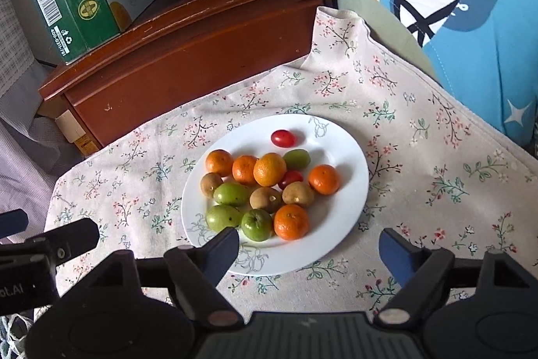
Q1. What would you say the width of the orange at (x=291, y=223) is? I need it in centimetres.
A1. around 3.1 cm

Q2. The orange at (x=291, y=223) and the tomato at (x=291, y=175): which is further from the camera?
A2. the tomato

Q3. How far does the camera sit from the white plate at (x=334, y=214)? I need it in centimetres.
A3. around 26.7 cm

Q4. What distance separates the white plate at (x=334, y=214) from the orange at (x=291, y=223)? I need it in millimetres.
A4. around 43 mm

